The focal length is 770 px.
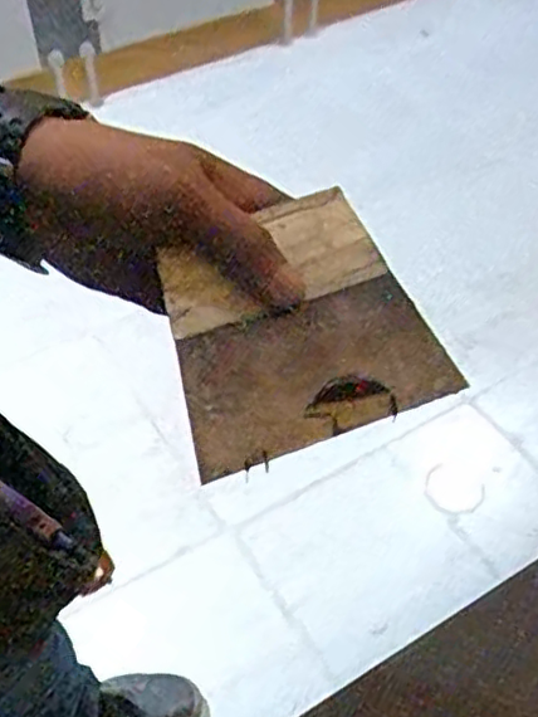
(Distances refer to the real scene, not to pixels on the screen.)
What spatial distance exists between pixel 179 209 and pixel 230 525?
1.202 m

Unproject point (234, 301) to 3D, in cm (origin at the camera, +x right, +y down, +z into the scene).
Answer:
(-1.4, -2.3, 30.6)

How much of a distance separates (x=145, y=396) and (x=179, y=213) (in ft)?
4.174

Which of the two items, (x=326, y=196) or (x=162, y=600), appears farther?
(x=162, y=600)

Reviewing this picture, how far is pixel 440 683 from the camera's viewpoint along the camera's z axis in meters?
0.487

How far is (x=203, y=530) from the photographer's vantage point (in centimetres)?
147.5

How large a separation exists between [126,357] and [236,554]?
0.453 metres

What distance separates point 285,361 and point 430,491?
1229mm

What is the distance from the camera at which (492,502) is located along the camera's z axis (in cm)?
147.6

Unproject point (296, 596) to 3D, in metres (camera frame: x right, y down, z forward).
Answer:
(0.049, 0.432, 1.372)

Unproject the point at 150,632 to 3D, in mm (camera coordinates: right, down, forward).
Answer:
(-232, 535, 1469)

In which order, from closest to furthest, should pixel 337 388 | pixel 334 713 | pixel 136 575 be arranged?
pixel 337 388 < pixel 334 713 < pixel 136 575

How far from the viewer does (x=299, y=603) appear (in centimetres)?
136.0

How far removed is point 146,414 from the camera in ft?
5.097

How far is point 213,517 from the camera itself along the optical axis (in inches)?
57.77

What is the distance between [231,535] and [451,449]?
455mm

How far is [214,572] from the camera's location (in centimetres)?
145.0

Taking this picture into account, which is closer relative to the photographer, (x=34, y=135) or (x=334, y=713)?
(x=34, y=135)

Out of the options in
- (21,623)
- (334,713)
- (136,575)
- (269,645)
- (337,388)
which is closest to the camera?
(337,388)

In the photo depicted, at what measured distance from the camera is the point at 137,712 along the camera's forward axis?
1.147m

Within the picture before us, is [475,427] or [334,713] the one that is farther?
[475,427]

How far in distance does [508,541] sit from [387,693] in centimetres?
102.7

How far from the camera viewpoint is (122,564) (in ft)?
5.062
